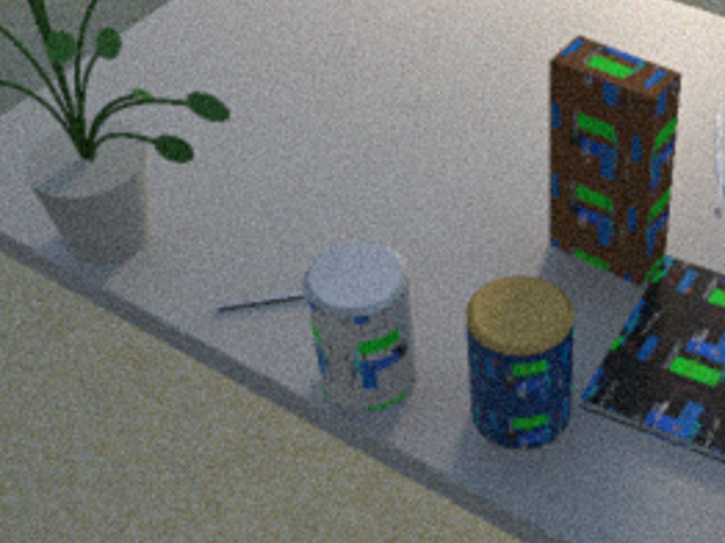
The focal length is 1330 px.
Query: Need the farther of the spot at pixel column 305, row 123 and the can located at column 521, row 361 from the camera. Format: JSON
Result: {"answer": "spot at pixel column 305, row 123"}
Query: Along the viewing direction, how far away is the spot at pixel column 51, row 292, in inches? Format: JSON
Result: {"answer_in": 93.4}
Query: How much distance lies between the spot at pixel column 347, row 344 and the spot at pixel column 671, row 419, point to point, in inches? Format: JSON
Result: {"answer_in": 9.4}
